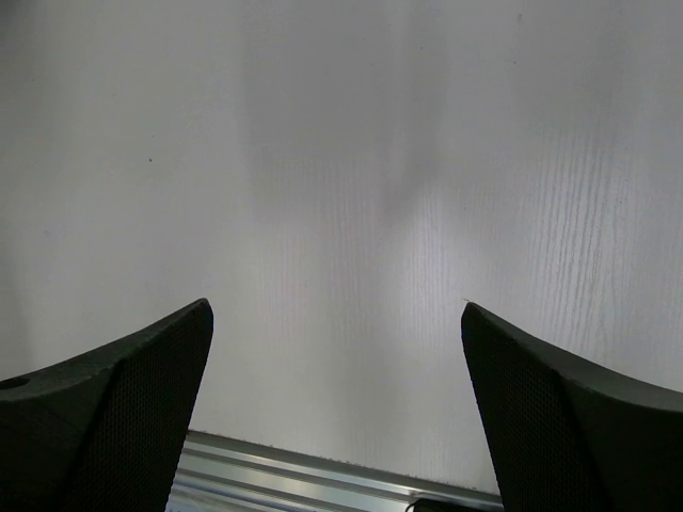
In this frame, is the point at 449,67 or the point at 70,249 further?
the point at 70,249

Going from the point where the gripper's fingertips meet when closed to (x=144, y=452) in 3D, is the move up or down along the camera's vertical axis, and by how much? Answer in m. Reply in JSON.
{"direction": "down", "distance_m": 0.028}

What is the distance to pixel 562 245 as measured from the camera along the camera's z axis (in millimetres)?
308

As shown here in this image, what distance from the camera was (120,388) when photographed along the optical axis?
0.09m

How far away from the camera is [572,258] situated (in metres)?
0.31

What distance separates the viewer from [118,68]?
0.39m

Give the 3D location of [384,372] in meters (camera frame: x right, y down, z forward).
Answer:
(0.038, 0.106, 0.377)

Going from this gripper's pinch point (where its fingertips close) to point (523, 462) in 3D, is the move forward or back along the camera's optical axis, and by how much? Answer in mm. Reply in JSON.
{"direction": "back", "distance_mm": 53}

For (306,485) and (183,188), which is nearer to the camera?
(183,188)

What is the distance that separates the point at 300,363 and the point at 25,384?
339mm

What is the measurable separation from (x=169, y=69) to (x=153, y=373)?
350 millimetres

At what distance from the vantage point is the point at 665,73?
267 millimetres

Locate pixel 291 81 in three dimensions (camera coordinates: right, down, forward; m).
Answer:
(-0.042, -0.142, 0.340)

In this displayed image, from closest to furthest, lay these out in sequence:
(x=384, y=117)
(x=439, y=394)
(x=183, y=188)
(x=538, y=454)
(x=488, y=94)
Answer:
1. (x=538, y=454)
2. (x=488, y=94)
3. (x=384, y=117)
4. (x=439, y=394)
5. (x=183, y=188)

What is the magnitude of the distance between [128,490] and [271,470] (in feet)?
1.30

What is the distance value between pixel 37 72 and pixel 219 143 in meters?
0.22

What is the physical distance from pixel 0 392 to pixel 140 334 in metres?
0.04

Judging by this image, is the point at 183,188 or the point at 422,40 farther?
the point at 183,188

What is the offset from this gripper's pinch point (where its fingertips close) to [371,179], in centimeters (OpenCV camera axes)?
(2.6, -7.9, 19.0)

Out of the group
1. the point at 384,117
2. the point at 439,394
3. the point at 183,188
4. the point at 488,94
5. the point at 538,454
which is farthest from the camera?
the point at 183,188

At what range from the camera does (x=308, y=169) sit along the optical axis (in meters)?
0.35

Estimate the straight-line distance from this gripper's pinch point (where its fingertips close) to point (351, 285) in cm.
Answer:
21.8

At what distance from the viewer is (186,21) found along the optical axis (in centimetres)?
35.6

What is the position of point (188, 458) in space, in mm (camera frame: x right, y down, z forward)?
(-178, 233, 477)

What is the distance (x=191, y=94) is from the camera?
370 millimetres

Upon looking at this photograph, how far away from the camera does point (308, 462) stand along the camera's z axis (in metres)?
0.43

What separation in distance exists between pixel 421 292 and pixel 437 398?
0.10 meters
